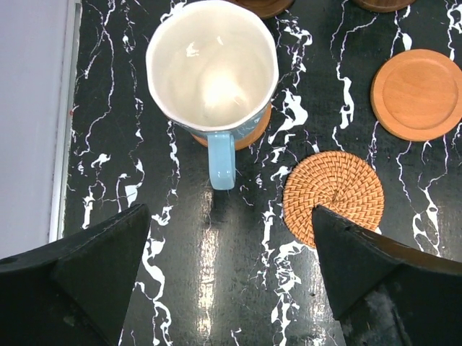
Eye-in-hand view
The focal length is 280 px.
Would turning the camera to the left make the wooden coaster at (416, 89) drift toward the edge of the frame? Yes
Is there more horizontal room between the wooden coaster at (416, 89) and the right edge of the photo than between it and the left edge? No
